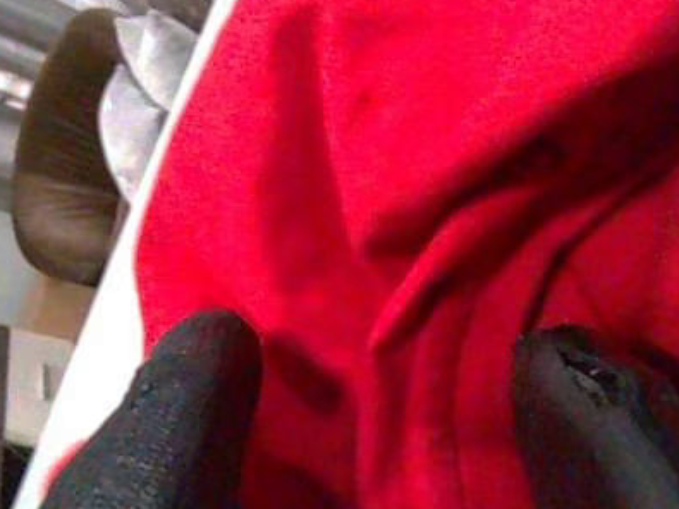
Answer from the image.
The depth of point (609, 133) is 0.096 meters.
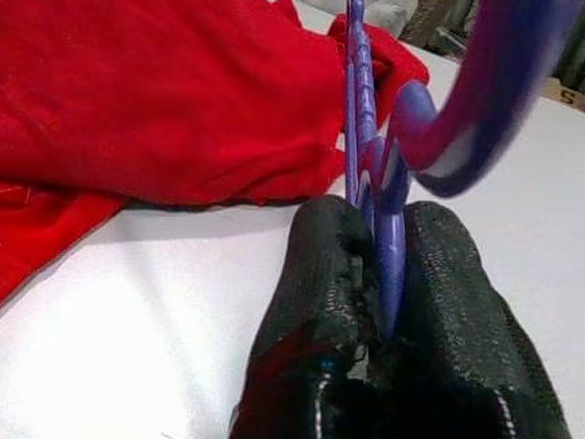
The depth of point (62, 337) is 0.208 meters.
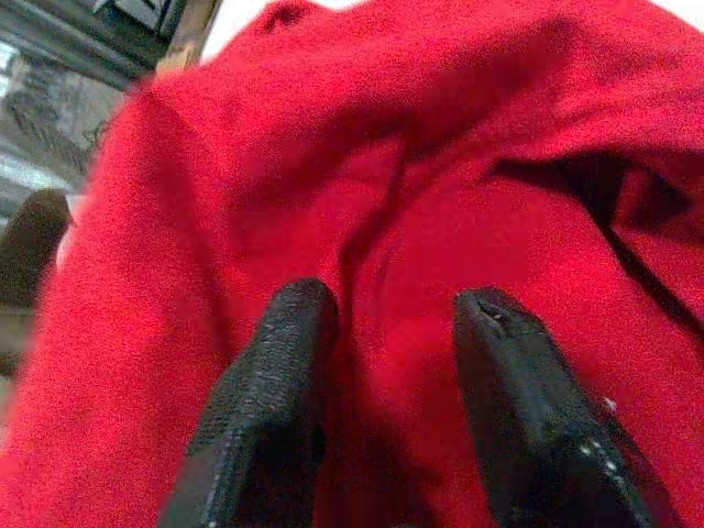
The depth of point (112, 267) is 0.096 meters.
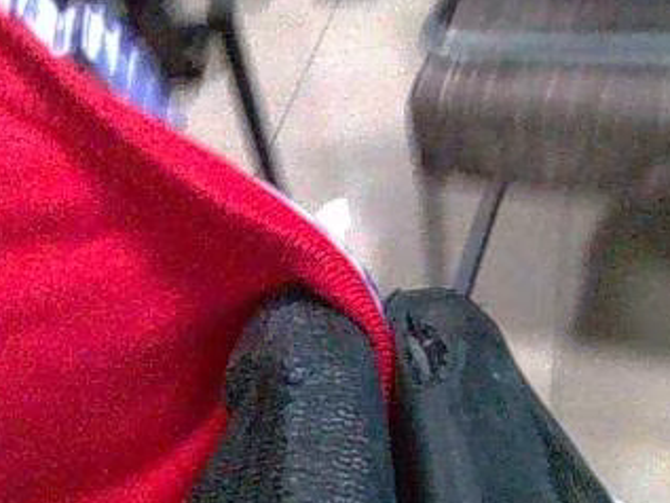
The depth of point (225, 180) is 0.085 meters.
